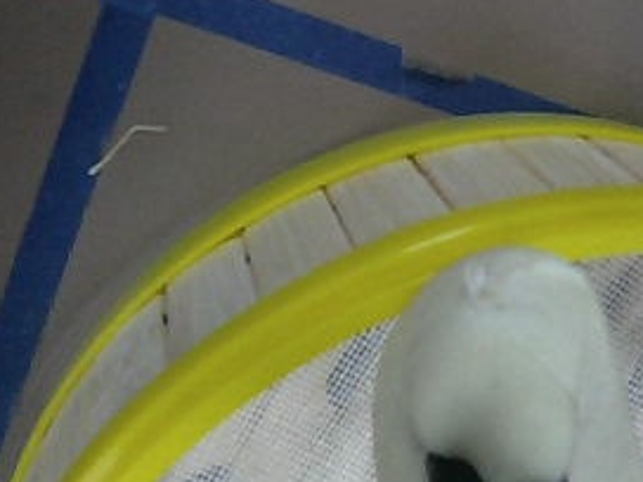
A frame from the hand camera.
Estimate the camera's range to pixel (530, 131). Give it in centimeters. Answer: about 22.0cm
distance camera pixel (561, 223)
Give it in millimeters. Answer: about 179mm
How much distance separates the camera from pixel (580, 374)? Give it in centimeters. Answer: about 15.1cm
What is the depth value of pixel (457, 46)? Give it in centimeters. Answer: about 22.3cm
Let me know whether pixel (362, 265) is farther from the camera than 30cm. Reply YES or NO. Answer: NO
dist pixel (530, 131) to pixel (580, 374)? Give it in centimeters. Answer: about 8.0cm
